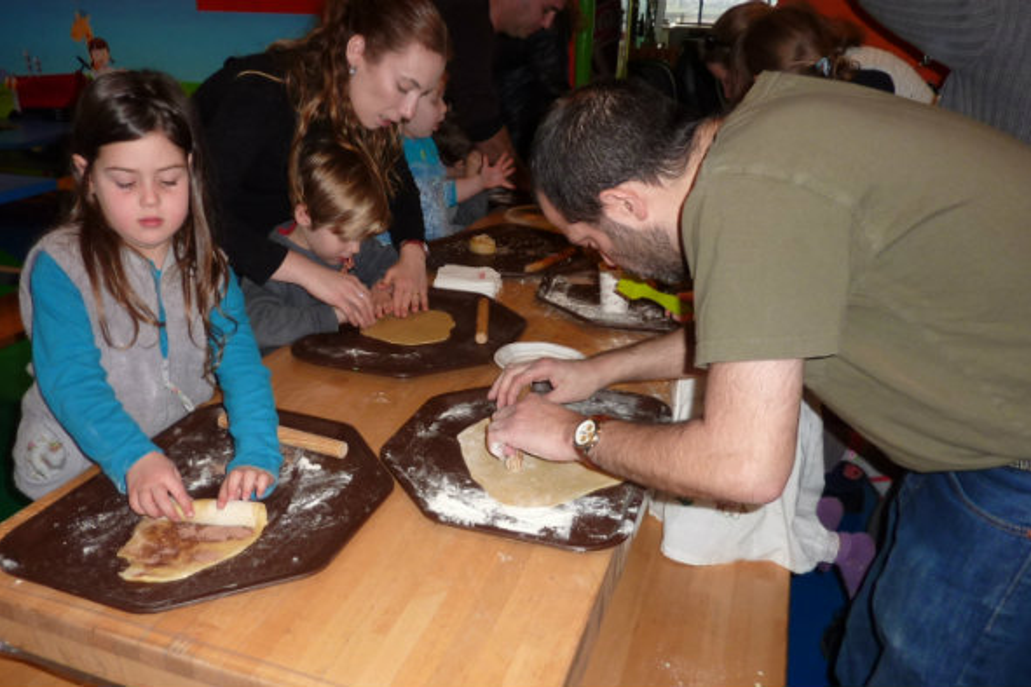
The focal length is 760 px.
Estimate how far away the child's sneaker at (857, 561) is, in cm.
227.5
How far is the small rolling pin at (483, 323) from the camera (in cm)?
196.7
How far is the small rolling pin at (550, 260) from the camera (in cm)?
247.1
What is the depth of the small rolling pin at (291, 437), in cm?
136.8
